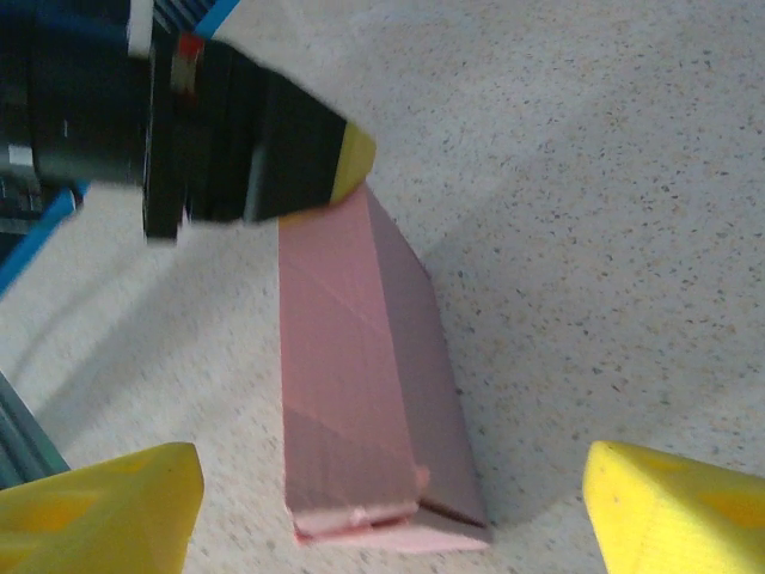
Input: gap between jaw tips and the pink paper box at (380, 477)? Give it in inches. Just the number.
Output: 1.9
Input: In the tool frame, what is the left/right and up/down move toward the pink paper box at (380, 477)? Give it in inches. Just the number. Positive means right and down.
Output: -0.1, 1.5
